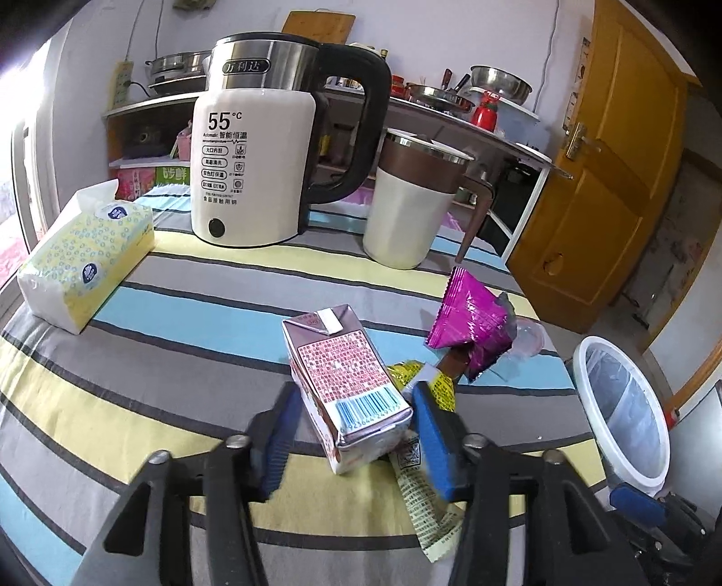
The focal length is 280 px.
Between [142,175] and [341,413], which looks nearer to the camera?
[341,413]

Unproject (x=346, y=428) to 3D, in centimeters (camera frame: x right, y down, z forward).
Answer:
(-0.4, 4.2, 9.7)

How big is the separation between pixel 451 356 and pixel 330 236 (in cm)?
19.8

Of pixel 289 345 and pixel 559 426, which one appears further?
pixel 559 426

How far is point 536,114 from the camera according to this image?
865 mm

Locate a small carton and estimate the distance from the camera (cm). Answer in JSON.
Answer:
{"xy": [348, 392], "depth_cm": 10.9}

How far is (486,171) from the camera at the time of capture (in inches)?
42.96

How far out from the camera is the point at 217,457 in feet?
0.22

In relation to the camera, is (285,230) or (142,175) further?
(142,175)

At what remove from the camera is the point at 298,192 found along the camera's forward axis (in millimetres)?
263

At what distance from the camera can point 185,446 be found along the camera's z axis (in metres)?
0.12

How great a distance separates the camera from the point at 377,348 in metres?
0.20

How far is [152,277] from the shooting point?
19.8 centimetres

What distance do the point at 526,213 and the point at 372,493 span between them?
1026 millimetres

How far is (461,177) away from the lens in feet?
0.75

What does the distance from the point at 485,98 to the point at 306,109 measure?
805 millimetres

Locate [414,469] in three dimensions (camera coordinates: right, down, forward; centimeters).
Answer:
(2.9, 8.0, 12.6)

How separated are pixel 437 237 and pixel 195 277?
31.8 cm
